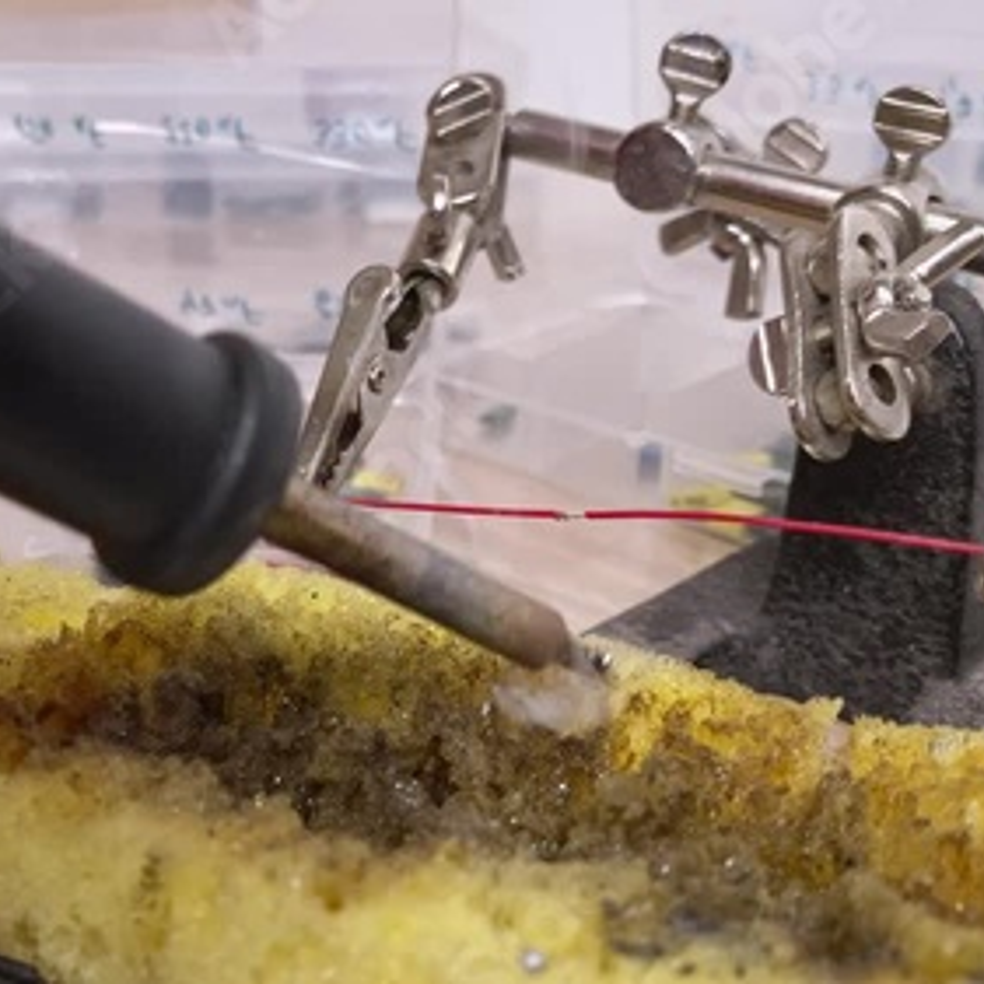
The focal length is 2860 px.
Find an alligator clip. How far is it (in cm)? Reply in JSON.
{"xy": [418, 278], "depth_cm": 32.8}
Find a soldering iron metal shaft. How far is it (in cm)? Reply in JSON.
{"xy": [421, 579], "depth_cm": 24.9}
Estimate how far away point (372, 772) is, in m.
0.269
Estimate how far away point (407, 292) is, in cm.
32.6
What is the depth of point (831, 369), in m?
0.303
